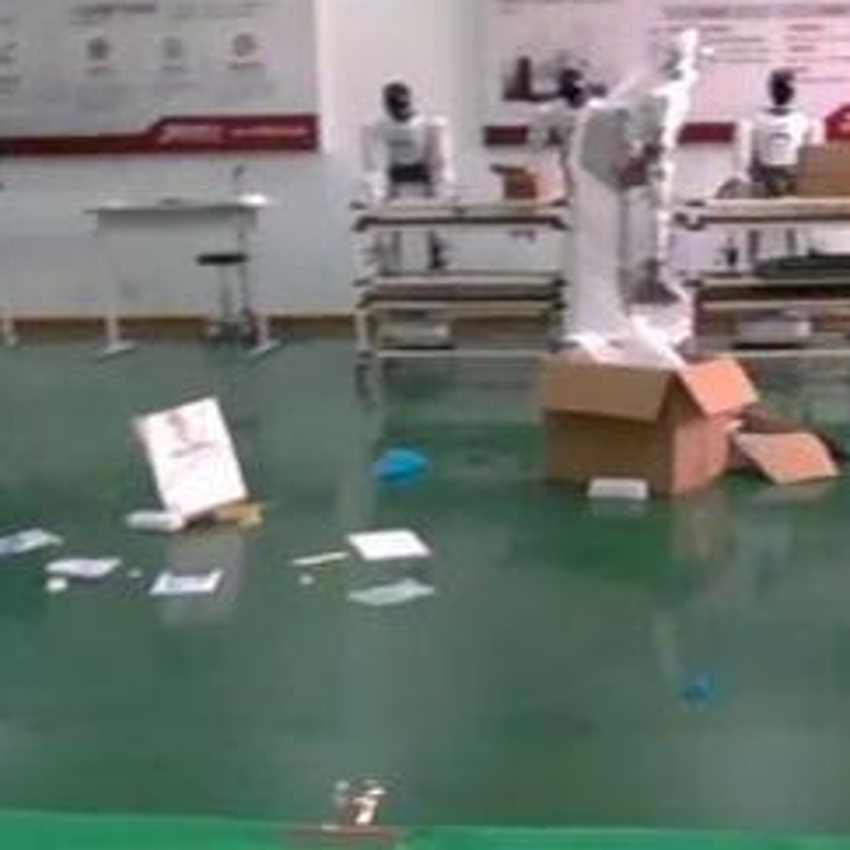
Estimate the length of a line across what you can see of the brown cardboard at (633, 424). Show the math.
True size ≈ 59.1 cm
Edge pixels: (546, 423), (728, 427)
Size in pixels = √((728 - 546)² + (427 - 423)²) = 182 px
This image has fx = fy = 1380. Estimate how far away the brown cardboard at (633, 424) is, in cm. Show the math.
Depth = focal length × true size / size in pixels = 1380 × 59.1 / 182 = 448.1 cm
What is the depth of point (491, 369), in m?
6.73
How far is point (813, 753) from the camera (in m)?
2.82
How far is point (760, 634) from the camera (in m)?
3.46
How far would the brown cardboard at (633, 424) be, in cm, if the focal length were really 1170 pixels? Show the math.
Depth = focal length × true size / size in pixels = 1170 × 59.1 / 182 = 379.9 cm
